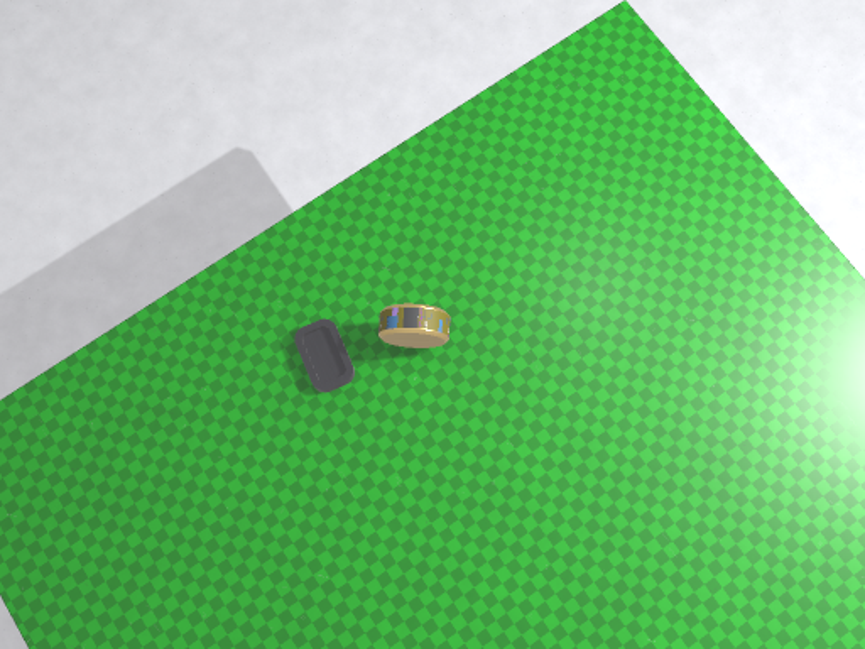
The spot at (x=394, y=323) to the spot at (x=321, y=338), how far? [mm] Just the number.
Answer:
118
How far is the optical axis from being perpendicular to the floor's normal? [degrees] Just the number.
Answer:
75
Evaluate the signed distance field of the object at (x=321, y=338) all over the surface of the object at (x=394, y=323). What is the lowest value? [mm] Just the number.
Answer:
46
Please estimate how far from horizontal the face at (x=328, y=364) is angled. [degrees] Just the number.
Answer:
0
